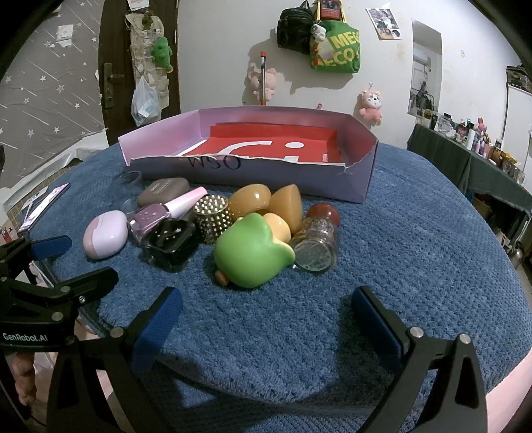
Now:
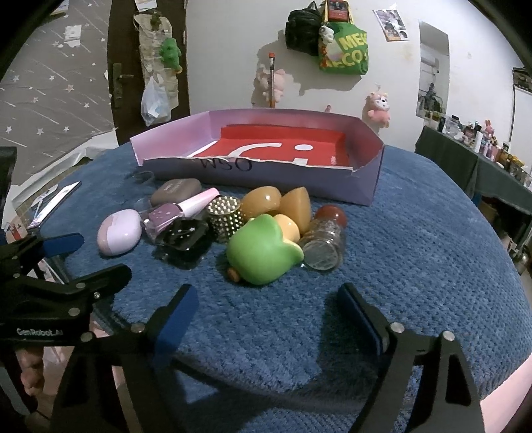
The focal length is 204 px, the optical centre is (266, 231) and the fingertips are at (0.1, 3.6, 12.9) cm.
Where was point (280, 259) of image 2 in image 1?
[270, 261]
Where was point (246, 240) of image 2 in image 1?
[234, 241]
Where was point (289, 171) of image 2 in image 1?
[279, 168]
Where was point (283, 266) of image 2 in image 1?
[273, 268]
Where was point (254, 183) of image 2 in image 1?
[244, 181]
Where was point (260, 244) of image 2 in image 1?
[249, 244]
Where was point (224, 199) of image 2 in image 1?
[212, 198]
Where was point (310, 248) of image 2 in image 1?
[301, 249]
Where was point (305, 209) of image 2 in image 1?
[296, 207]
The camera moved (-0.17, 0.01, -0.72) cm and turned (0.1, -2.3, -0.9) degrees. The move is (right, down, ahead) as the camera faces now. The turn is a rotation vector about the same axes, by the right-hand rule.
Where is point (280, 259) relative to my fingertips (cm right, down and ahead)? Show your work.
In image 1: (270, 261)
Lens distortion: small
Corrected for the turn = (270, 261) rotated by (-0.1, 2.3, 0.9) degrees = (278, 262)
Disparity in y = 262 − 259 = 3 px, too small to triangulate
Depth by eye ≈ 11.9 cm
Right of the camera = (x − centre x) × depth / focal length = (280 − 266) × 11.9 / 204 = 0.8 cm
Down from the camera = (y − centre y) × depth / focal length = (259 − 231) × 11.9 / 204 = 1.6 cm
From the fingertips = (right, down, depth) − fingertips = (0.8, 1.6, 11.9) − (0.1, 3.6, 12.9) = (0.7, -2.0, -1.0) cm
Between the fingers? no
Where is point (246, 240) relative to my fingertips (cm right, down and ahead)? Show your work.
In image 1: (234, 241)
Lens distortion: small
Corrected for the turn = (234, 241) rotated by (-0.1, 2.3, 0.9) degrees = (242, 241)
Disparity in x = 242 − 246 = -4 px, too small to triangulate
Depth by eye ≈ 12.1 cm
Right of the camera = (x − centre x) × depth / focal length = (246 − 266) × 12.1 / 204 = -1.2 cm
Down from the camera = (y − centre y) × depth / focal length = (240 − 231) × 12.1 / 204 = 0.5 cm
From the fingertips = (right, down, depth) − fingertips = (-1.2, 0.5, 12.1) − (0.1, 3.6, 12.9) = (-1.3, -3.1, -0.8) cm
Between the fingers? no
